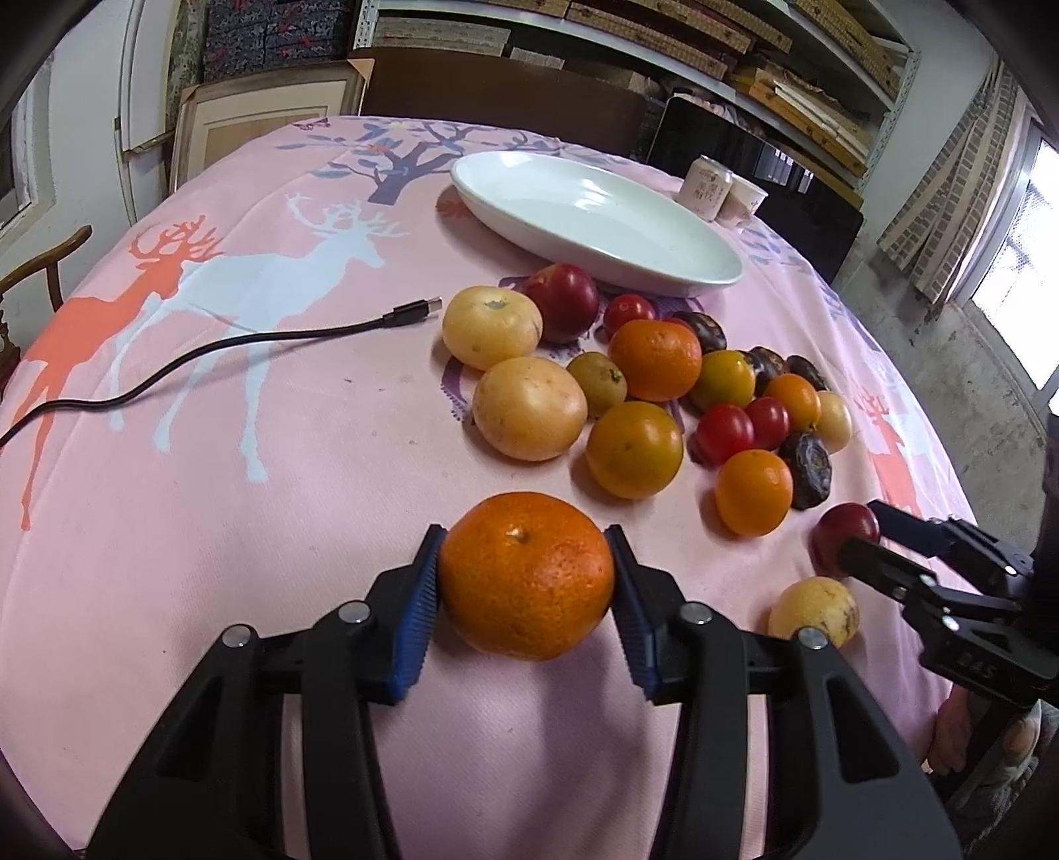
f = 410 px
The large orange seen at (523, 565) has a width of 4 cm.
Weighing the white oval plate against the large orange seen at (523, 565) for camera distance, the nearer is the large orange.
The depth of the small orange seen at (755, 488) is 14 cm.
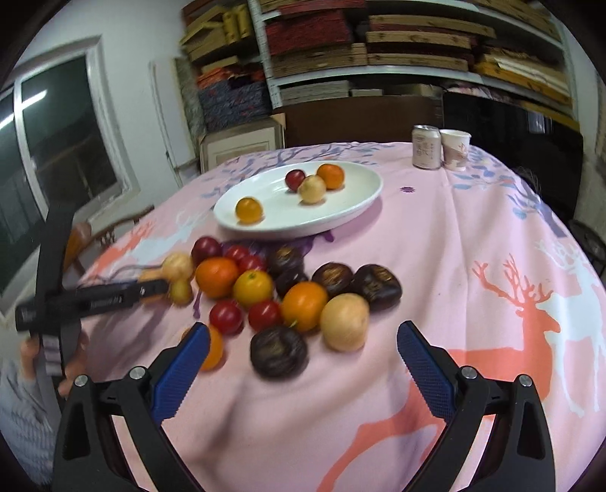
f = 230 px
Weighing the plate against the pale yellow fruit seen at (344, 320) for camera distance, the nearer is the pale yellow fruit.
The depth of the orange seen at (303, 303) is 17 cm.
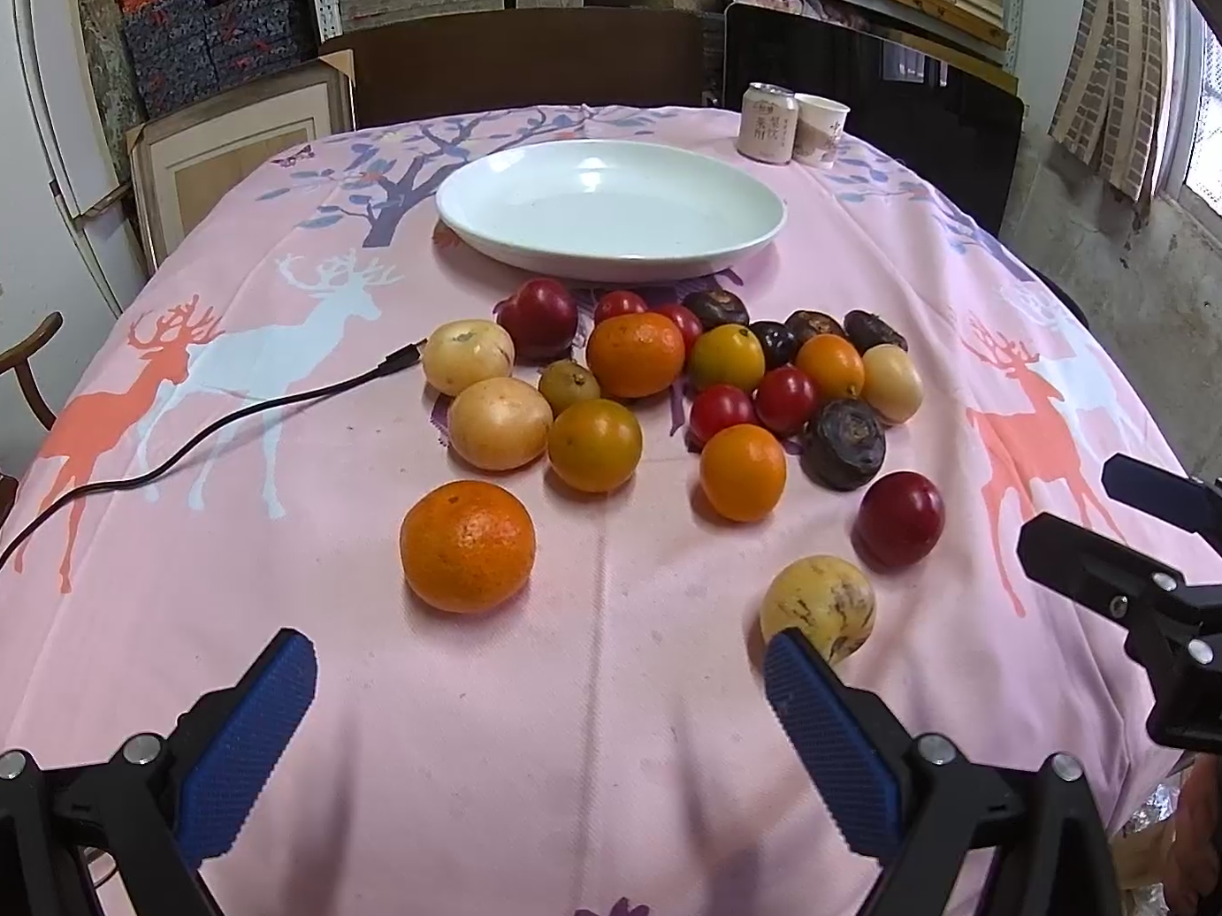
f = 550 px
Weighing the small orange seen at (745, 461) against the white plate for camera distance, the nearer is the small orange.
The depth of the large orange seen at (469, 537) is 17 cm.
